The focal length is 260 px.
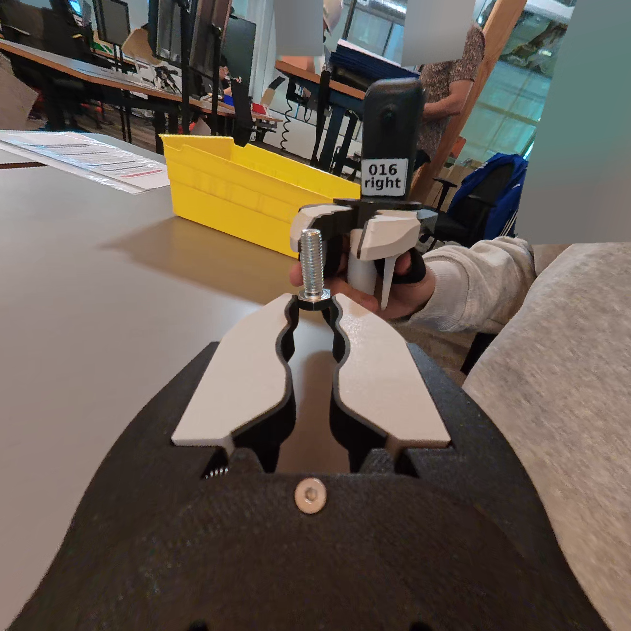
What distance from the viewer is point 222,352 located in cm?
9.0

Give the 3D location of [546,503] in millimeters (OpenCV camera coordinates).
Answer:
(143, 116, 163)

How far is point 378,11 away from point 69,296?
6.77 m

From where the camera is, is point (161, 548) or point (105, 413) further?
point (105, 413)

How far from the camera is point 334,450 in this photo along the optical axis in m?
0.19

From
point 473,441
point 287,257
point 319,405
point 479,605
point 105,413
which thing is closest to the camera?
point 479,605

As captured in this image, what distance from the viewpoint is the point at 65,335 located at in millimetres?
198

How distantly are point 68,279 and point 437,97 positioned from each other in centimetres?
215.4

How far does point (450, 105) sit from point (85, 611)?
7.040ft

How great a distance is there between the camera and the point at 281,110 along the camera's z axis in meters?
4.93

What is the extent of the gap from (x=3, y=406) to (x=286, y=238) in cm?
32.0

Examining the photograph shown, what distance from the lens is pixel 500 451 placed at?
0.200 ft

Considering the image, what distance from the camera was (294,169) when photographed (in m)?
0.51

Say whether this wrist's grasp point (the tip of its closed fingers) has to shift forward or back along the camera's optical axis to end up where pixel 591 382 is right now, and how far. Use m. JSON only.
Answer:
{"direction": "forward", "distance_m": 0.031}

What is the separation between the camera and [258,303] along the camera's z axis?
296mm

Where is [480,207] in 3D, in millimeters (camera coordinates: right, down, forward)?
(1272, -830, 2035)

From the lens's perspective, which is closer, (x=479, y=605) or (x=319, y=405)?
(x=479, y=605)

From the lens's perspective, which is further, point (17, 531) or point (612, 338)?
point (612, 338)

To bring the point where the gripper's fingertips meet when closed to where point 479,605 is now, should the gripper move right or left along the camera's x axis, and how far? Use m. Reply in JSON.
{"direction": "right", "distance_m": 0.025}

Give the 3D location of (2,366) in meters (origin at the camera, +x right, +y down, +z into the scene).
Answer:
(-0.198, 0.032, 0.168)

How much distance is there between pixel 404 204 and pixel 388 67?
1582 millimetres

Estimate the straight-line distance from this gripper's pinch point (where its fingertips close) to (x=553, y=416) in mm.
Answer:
185

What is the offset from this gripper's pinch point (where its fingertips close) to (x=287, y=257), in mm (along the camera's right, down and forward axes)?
(-42, -80, 264)

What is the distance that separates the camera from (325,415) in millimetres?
208

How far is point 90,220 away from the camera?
1.087 ft

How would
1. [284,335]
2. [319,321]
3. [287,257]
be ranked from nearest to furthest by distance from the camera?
[284,335], [319,321], [287,257]

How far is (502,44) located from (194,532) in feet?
9.96
